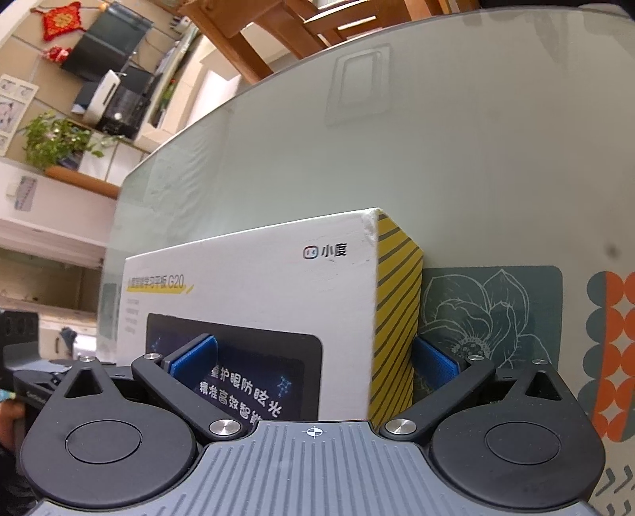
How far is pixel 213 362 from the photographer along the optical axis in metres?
0.133

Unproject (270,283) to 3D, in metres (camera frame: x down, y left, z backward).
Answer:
(0.006, 0.020, -0.141)

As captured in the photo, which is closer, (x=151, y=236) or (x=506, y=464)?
(x=506, y=464)

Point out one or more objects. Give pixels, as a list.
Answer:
- glass counter (437,139)

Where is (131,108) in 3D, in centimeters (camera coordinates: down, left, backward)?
(-135.1, 151.0, -184.2)

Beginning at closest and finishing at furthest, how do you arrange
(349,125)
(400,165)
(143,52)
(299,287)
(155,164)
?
(299,287), (400,165), (349,125), (155,164), (143,52)

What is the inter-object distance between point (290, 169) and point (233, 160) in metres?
0.091

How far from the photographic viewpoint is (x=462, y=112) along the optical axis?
0.555ft

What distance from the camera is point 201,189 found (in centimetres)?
33.0

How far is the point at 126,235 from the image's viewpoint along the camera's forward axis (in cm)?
46.2

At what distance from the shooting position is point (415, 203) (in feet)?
0.593

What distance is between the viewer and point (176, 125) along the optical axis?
206.6 cm

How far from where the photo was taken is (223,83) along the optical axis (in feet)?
6.365

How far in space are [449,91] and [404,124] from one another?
4.6 cm

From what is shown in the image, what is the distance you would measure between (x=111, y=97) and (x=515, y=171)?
261.5cm

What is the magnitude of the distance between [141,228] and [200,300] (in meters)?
0.342

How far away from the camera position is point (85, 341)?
1.570 metres
